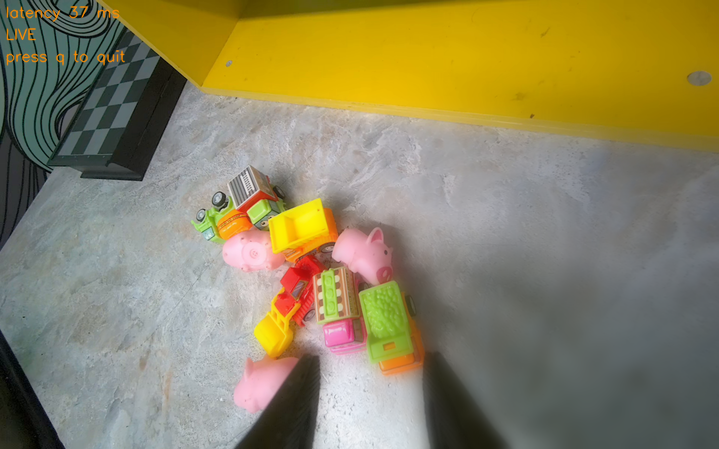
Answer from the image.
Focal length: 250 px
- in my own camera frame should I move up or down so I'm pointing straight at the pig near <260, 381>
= down
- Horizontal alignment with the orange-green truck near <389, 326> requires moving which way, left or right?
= right
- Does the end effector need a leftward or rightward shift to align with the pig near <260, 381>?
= left
